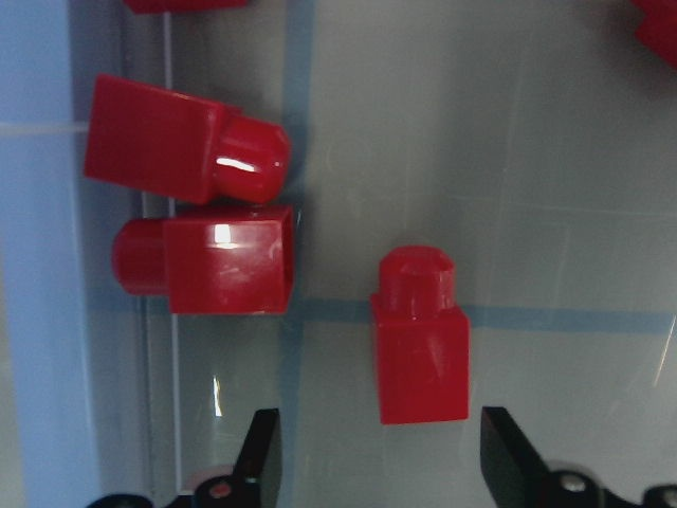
Q1. How far should you strafe to line up with the red block at (421, 348)?
A1. Right by 1.4 cm.

Q2. In the gripper's own coordinates, how far up or down is the red block at (421, 348) from its approach axis?
A2. Up by 2.7 cm.

